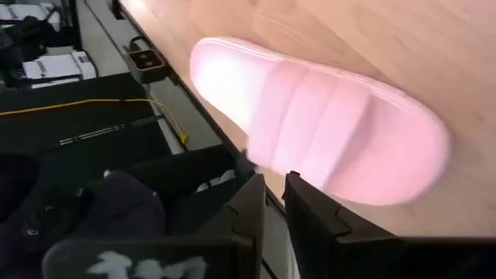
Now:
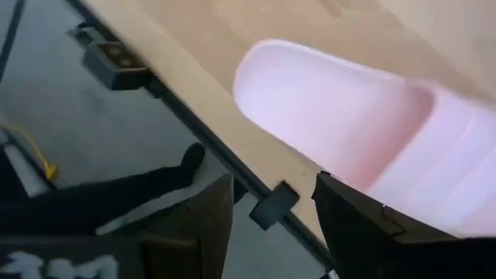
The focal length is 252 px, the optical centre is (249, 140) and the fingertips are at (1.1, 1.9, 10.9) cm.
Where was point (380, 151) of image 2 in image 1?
[267, 121]
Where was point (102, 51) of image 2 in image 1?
[132, 58]
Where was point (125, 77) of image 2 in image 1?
[148, 74]
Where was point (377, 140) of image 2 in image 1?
[269, 112]
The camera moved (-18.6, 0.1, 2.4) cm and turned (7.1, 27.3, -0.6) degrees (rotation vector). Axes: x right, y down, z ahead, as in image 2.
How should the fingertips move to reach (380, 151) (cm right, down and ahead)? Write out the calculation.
Same point in image 1: (267, 121)
Lens distortion: small
Corrected for the turn = (267, 121) rotated by (-7.1, -27.3, 0.6) degrees = (141, 152)
Parallax in x = 141 - 380 = -239 px
Pixels from centre = 141 - 249 = -108 px
Depth = (focal length * move right - pixels from centre * move ahead) / parallax = (252 * (-18.6) - (-108) * 2.4) / (-239) = (-4687.2 - (-259.2)) / (-239) = -4428 / (-239) = 18.5 cm
Right of the camera = (x - centre x) * depth / focal length = (380 - 249) * 18.5 / 252 = 9.6 cm
Down from the camera = (y - centre y) * depth / focal length = (151 - 140) * 18.5 / 252 = 0.8 cm
Offset = (right, down, depth) - fingertips = (9.6, 0.8, 18.5) - (1.1, 1.9, 10.9) = (8.5, -1.1, 7.6) cm
If I closed now, would that point be between the fingertips? no
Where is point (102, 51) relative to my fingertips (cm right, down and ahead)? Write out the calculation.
Same point in image 1: (132, 58)
Lens distortion: small
Corrected for the turn = (132, 58) rotated by (-7.1, -27.3, 0.6) degrees = (-63, 60)
Parallax in x = -63 - 102 = -165 px
Pixels from centre = -63 - 249 = -312 px
Depth = (focal length * move right - pixels from centre * move ahead) / parallax = (252 * (-18.6) - (-312) * 2.4) / (-165) = (-4687.2 - (-748.8)) / (-165) = -3938.4 / (-165) = 23.9 cm
Right of the camera: about -14.1 cm
Down from the camera: about -8.6 cm
Offset = (right, down, depth) - fingertips = (-14.1, -8.6, 23.9) - (1.1, 1.9, 10.9) = (-15.2, -10.5, 13.0) cm
If I closed now, would that point be between the fingertips? no
